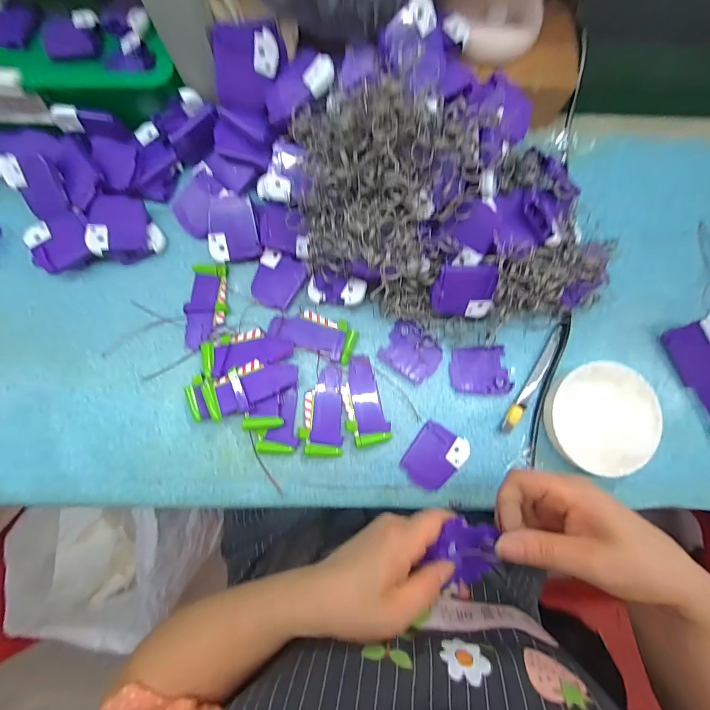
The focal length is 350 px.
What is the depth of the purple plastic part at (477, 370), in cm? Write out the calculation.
Edge pixels: (449, 370), (508, 370)
Physical span ≈ 6.2 cm
Span in the image = 508 − 449 = 59 px
Depth = focal length × physical span / span in the image = 350 × 6.2 / 59 = 36.8 cm
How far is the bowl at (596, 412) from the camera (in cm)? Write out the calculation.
Edge pixels: (544, 419), (663, 419)
Physical span ≈ 12.0 cm
Span in the image = 663 − 544 = 119 px
Depth = focal length × physical span / span in the image = 350 × 12.0 / 119 = 35.3 cm
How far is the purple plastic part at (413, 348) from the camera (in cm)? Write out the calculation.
Edge pixels: (389, 333), (438, 366)
Physical span ≈ 6.2 cm
Span in the image = √((438 − 389)² + (366 − 333)²) = 59 px
Depth = focal length × physical span / span in the image = 350 × 6.2 / 59 = 36.8 cm
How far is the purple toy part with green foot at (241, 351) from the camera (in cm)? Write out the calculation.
Edge pixels: (202, 367), (291, 342)
Physical span ≈ 9.4 cm
Span in the image = √((291 − 202)² + (367 − 342)²) = 92 px
Depth = focal length × physical span / span in the image = 350 × 9.4 / 92 = 35.8 cm
